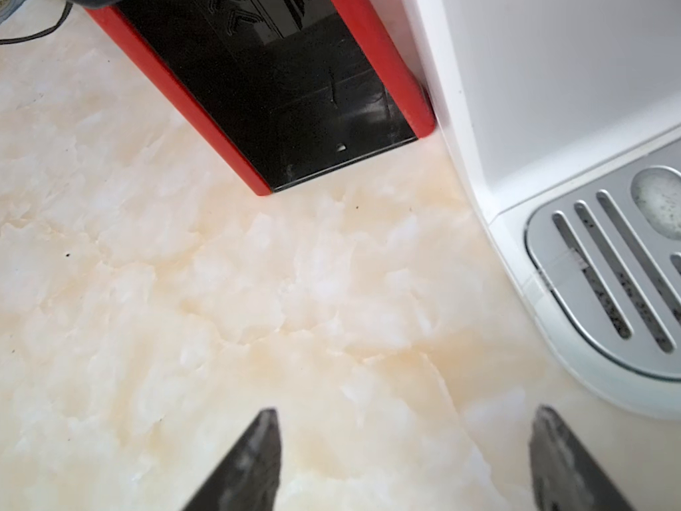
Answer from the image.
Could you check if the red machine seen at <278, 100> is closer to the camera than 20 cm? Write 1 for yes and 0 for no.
0
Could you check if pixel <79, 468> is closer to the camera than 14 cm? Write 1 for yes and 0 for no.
0
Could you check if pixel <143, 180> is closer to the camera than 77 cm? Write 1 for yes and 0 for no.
1
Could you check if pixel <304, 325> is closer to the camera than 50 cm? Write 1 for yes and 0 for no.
1
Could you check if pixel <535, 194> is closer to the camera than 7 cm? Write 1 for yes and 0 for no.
0
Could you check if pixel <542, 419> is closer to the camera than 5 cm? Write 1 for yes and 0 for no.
0
